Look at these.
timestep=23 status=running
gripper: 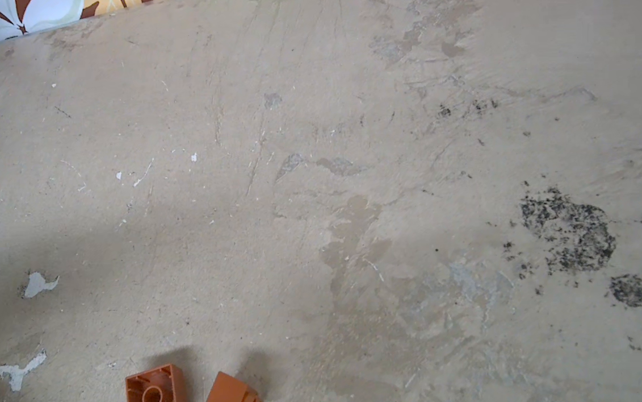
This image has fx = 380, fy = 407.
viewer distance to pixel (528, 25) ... 38.0 cm
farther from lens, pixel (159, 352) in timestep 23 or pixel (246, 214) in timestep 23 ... pixel (246, 214) in timestep 23
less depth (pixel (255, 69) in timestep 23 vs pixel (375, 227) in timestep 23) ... pixel (375, 227) in timestep 23
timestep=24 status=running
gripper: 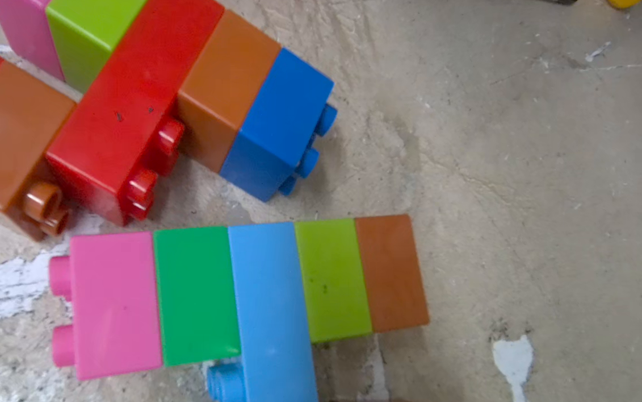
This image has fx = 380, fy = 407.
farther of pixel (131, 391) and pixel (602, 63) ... pixel (602, 63)
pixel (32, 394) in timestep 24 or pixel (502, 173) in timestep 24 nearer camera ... pixel (32, 394) in timestep 24
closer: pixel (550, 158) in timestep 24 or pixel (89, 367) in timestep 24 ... pixel (89, 367) in timestep 24
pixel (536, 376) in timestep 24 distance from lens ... 17.1 cm
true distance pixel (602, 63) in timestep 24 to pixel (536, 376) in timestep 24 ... 16.8 cm
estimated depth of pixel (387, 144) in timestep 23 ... 32.4 cm
